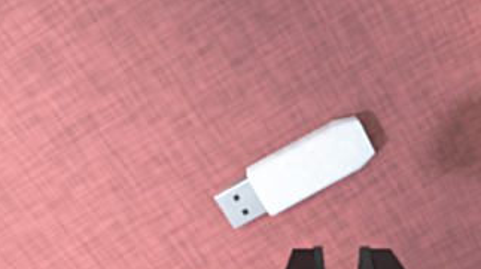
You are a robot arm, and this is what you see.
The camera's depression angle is 75°.
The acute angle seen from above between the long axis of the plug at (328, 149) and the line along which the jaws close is 28°.
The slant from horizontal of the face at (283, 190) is 0°.
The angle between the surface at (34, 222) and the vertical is 90°.
